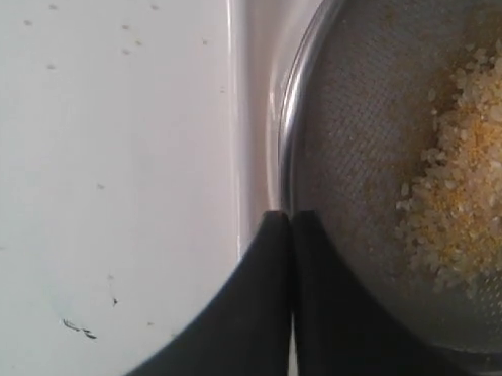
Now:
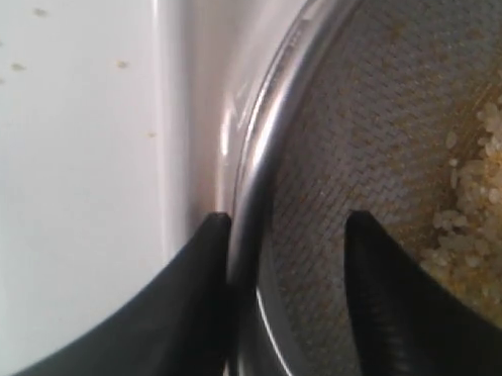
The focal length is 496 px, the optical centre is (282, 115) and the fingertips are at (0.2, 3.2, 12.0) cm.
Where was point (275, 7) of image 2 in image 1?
[305, 2]
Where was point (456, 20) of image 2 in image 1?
[433, 10]
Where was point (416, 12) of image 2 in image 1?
[404, 4]
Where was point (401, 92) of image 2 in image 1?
[395, 62]
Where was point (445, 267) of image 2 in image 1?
[431, 189]
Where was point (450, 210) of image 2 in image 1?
[433, 148]
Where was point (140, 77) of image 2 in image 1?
[216, 52]
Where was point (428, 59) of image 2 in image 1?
[414, 38]
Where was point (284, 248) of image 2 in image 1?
[312, 171]
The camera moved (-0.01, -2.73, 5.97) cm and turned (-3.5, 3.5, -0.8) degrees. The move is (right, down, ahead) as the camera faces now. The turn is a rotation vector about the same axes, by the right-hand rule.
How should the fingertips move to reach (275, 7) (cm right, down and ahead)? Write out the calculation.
Match in image 1: (305, 2)
Lens distortion: small
Corrected for the turn = (305, 2) rotated by (3.5, -3.5, 0.8) degrees = (277, -30)
Parallax in y = -30 - 7 = -37 px
Pixels from centre = -30 - 115 = -145 px
Depth = (focal length · move down - pixels from centre · move ahead) / parallax = (496 · (-2.73) - (-145) · 5.97) / (-37) = (-1354.08 - (-865.65)) / (-37) = -488.43 / (-37) = 13.2 cm
Right of the camera = (x - centre x) · depth / focal length = (275 - 282) · 13.2 / 496 = -0.2 cm
Down from the camera = (y - centre y) · depth / focal length = (7 - 115) · 13.2 / 496 = -2.9 cm
Offset = (right, down, depth) - fingertips = (-0.2, -2.9, 13.2) - (0.2, 3.2, 12.0) = (-0.4, -6.1, 1.2) cm
Between the fingers? no
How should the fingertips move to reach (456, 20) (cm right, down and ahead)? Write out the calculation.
Match in image 1: (433, 10)
Lens distortion: small
Corrected for the turn = (433, 10) rotated by (3.5, -3.5, 0.8) degrees = (404, -18)
Parallax in x = 404 - 456 = -52 px
Pixels from centre = 404 - 282 = 122 px
Depth = (focal length · move right - pixels from centre · move ahead) / parallax = (496 · (-0.01) - 122 · 5.97) / (-52) = (-4.96 - 728.34) / (-52) = -733.3 / (-52) = 14.1 cm
Right of the camera = (x - centre x) · depth / focal length = (456 - 282) · 14.1 / 496 = 4.9 cm
Down from the camera = (y - centre y) · depth / focal length = (20 - 115) · 14.1 / 496 = -2.7 cm
Offset = (right, down, depth) - fingertips = (4.9, -2.7, 14.1) - (0.2, 3.2, 12.0) = (4.7, -5.9, 2.1) cm
Between the fingers? no
